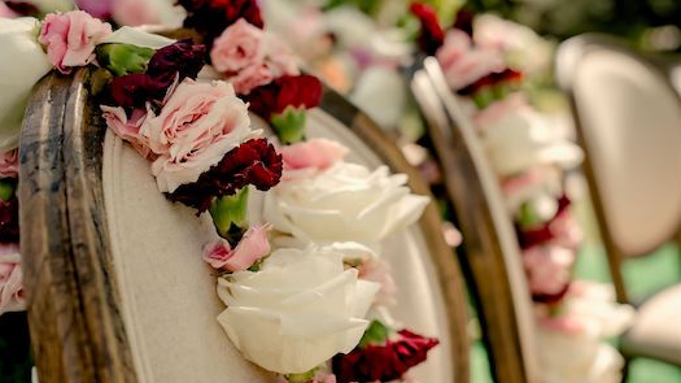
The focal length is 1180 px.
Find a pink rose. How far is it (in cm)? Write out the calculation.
Pixel: (195, 131)
Edges: (155, 175), (231, 87)
Size in pixels = sqrt((231 - 155)^2 + (175 - 87)^2) = 116 px
Physical size: about 5.3 cm
Distance from the camera = focal length * physical size / size in pixels = 1180 * 5.3 / 116 = 53.9 cm
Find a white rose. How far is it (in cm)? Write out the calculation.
Pixel: (343, 205)
Edges: (263, 209), (427, 201)
Size in pixels = sqrt((427 - 263)^2 + (209 - 201)^2) = 164 px
Physical size: about 8.7 cm
Distance from the camera = focal length * physical size / size in pixels = 1180 * 8.7 / 164 = 62.6 cm
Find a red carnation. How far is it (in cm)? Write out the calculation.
Pixel: (234, 174)
Edges: (173, 200), (279, 155)
Size in pixels = sqrt((279 - 173)^2 + (200 - 155)^2) = 115 px
Physical size: about 5.4 cm
Distance from the camera = focal length * physical size / size in pixels = 1180 * 5.4 / 115 = 55.4 cm
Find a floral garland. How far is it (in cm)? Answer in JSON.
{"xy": [536, 221], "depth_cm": 102.5}
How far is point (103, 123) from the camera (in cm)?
51.8
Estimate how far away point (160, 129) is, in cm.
52.5
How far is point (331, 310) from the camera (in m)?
0.536
